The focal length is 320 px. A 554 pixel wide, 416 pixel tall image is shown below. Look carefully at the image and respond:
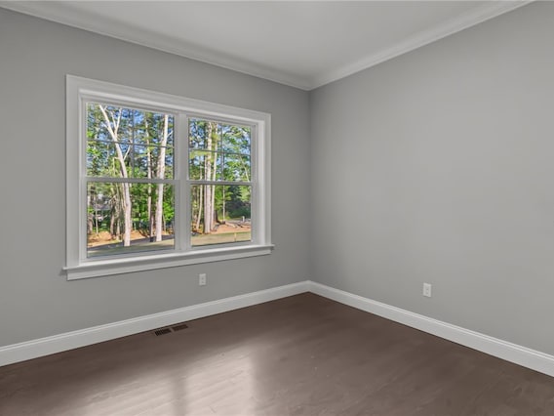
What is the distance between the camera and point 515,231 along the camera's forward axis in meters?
2.49

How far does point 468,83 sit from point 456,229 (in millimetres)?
1233

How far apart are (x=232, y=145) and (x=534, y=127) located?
108 inches

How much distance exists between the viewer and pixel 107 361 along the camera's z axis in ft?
7.78

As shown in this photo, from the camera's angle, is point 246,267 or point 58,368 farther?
point 246,267

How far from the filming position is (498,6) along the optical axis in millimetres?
2467

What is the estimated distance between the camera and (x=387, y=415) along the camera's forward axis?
1841 mm

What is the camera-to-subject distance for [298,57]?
3.40 m

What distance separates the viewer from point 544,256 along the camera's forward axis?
2.36m

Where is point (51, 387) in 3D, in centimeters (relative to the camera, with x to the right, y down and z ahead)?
(-149, 118, 204)

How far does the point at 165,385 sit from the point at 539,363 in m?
2.65

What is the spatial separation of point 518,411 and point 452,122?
2.14 m

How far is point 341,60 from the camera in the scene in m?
3.48

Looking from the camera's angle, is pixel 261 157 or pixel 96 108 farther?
pixel 261 157

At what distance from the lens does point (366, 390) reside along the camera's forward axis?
2.09 metres

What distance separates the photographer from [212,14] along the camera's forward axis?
2.56 m

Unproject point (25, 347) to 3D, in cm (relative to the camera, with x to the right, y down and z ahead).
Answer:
(-193, 107, 236)

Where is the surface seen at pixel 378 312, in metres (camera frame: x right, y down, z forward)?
(1.08, 1.10, 3.40)

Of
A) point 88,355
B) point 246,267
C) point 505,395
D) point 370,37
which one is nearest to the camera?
point 505,395

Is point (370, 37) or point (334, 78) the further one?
point (334, 78)

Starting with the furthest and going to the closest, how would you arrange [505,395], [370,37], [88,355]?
[370,37], [88,355], [505,395]

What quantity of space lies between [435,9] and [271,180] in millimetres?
2225

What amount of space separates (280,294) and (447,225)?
6.65 feet
